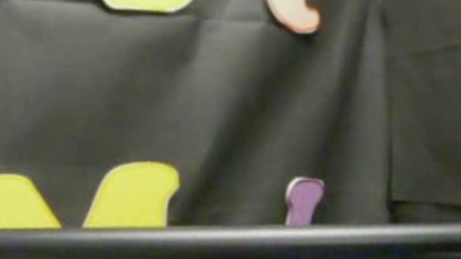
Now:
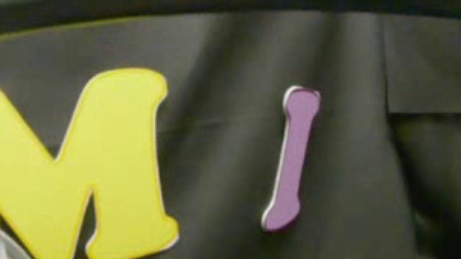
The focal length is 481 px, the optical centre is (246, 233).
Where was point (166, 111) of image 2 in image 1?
[177, 202]
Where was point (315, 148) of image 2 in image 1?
hidden
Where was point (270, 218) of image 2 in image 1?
out of view
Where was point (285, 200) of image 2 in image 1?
out of view
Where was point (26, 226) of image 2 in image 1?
out of view
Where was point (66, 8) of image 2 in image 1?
out of view
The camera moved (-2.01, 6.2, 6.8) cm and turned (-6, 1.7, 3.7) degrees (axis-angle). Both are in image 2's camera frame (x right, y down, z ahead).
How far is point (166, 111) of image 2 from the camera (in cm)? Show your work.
Same point in image 1: (177, 202)
Lens distortion: too large to triangulate
Estimated depth ≈ 60.9 cm
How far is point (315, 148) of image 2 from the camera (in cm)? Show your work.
Same point in image 1: hidden, so can't triangulate
Estimated depth ≈ 79.8 cm
